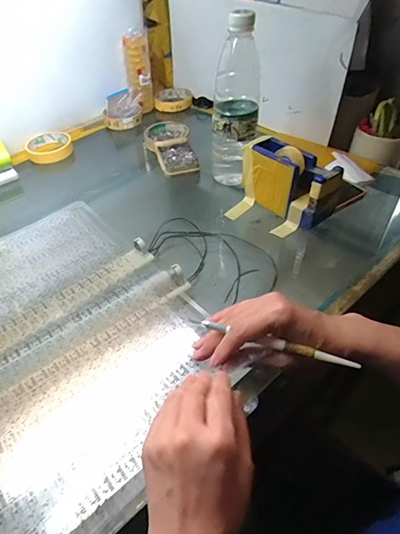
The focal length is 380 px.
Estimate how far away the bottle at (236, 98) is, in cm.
53.8
